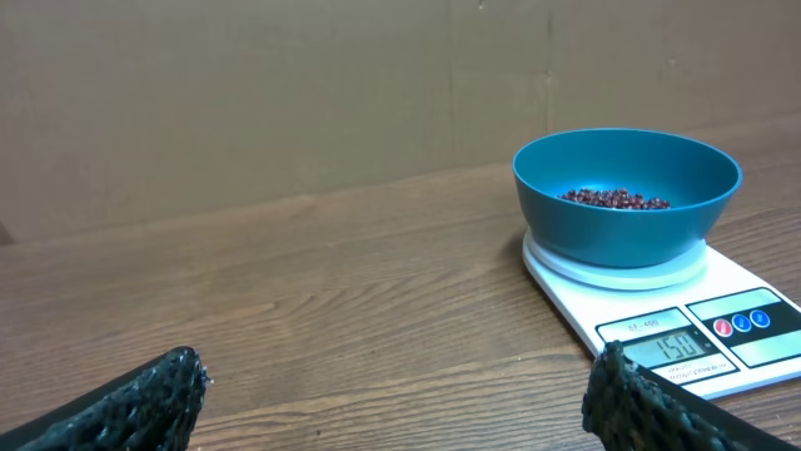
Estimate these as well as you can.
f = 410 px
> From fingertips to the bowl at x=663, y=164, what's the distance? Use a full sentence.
Measured at the fingertips, my distance to the bowl at x=663, y=164 is 382 millimeters.
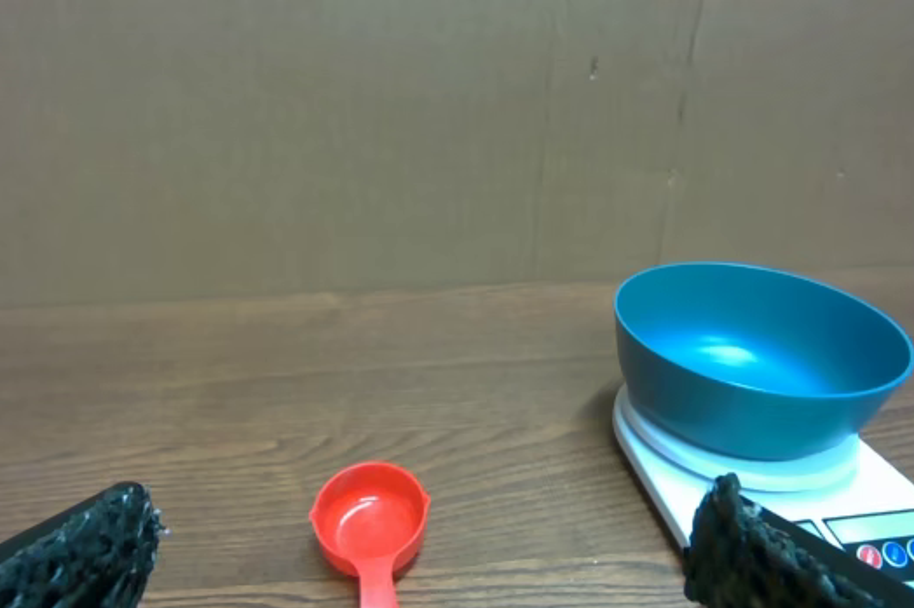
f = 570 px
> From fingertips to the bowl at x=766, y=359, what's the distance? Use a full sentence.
Measured at the fingertips, my distance to the bowl at x=766, y=359 is 401 millimeters.
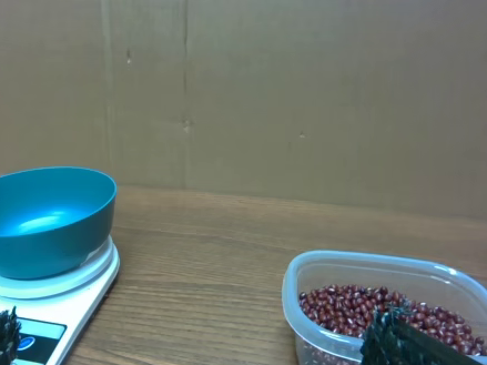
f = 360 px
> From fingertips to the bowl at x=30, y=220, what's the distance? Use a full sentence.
Measured at the fingertips, my distance to the bowl at x=30, y=220 is 401 millimeters.
